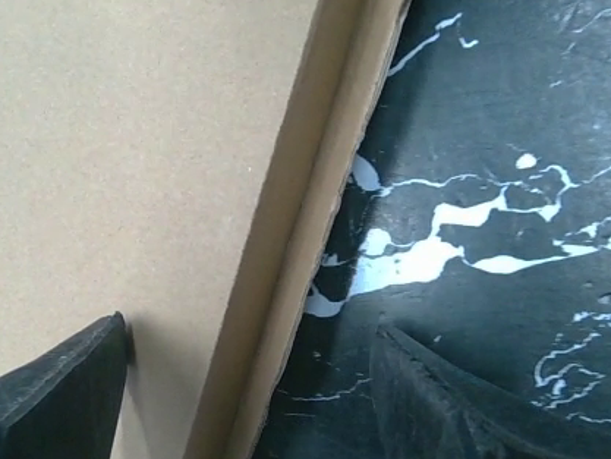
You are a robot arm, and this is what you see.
distance from camera to the spot at (566, 112) in centimetres?
Answer:
15.2 centimetres.
Length of the straight line joining the spot at (528, 182) and the spot at (515, 57) in centimetres?
Answer:
3.3 centimetres.
What's the distance to the spot at (513, 324) from the camera position in centimetres?
Answer:
15.2 centimetres.
